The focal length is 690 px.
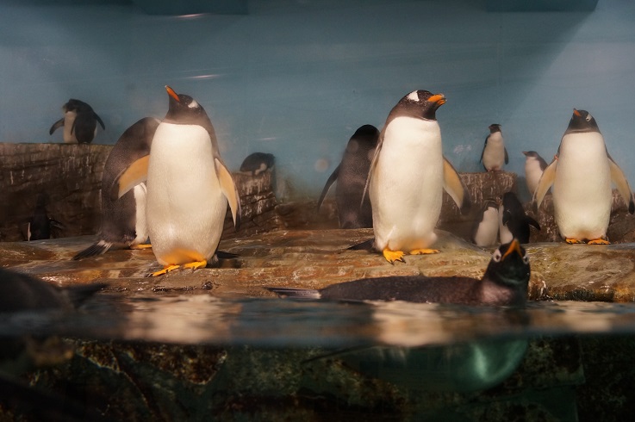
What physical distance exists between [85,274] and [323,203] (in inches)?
149

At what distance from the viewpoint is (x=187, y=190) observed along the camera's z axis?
16.0 feet

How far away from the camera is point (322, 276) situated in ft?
13.7

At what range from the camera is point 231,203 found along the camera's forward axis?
4.98m

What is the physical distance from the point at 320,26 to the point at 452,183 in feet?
8.35

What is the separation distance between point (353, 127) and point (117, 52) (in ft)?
8.38

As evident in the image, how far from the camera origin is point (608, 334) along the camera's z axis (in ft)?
8.21

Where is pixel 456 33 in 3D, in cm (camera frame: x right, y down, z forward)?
(142, -182, 709)

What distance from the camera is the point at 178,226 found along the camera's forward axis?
494 centimetres

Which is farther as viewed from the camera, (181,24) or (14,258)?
(181,24)

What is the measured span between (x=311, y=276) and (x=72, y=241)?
3.34 metres

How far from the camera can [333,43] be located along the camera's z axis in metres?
7.21

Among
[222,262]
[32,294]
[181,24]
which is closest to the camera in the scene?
[32,294]

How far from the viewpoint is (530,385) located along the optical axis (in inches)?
85.6

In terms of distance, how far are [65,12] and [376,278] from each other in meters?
5.66

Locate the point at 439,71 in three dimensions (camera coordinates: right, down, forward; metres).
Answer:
(1.26, -1.44, 7.14)

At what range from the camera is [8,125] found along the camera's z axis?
25.2ft

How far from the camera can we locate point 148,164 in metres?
5.18

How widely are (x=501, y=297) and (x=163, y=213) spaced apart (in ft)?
9.51

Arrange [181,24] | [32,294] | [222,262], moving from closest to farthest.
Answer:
1. [32,294]
2. [222,262]
3. [181,24]

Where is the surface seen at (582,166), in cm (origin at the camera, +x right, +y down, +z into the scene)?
(236, -40, 616)

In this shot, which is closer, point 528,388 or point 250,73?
point 528,388
